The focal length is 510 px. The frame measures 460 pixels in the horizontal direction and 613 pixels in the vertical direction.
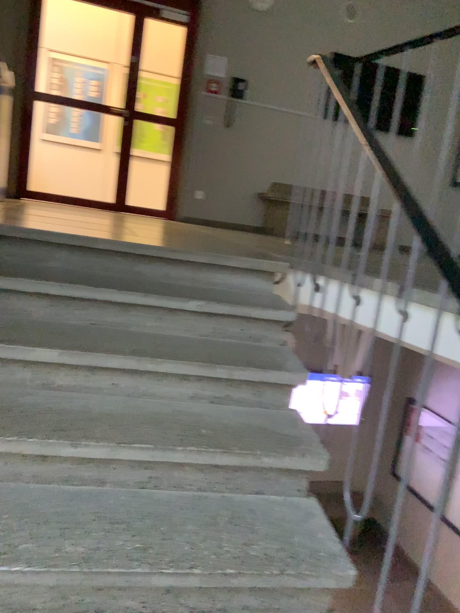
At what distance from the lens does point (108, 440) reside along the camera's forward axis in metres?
1.47

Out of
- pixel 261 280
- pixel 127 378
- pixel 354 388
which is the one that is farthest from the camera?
pixel 261 280

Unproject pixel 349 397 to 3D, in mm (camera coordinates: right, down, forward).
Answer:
(370, 300, 1568)

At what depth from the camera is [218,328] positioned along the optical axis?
2051mm

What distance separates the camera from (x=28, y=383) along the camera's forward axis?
5.53 feet

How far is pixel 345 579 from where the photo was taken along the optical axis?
51.4 inches

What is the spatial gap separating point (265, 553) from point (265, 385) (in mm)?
641

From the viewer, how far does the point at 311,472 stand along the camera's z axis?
1.51m

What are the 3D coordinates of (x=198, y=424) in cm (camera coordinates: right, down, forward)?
(-10, 40, 165)

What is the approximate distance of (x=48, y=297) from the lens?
1983mm

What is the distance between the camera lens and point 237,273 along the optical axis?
2338mm

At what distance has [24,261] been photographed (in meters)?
2.12

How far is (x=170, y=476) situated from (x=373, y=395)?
66 centimetres

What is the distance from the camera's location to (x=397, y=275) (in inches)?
83.7

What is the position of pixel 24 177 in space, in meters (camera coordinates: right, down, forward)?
(-1.67, -1.00, 4.16)

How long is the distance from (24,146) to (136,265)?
2420mm

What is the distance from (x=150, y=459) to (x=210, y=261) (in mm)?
1075

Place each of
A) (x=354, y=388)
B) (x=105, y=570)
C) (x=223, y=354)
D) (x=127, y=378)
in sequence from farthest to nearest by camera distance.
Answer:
(x=223, y=354), (x=127, y=378), (x=354, y=388), (x=105, y=570)

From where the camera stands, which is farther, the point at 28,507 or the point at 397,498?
the point at 28,507

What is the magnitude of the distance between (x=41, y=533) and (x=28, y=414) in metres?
0.39

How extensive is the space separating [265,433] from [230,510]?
0.91 feet

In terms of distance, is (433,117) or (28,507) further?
(433,117)

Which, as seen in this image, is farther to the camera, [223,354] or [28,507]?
[223,354]
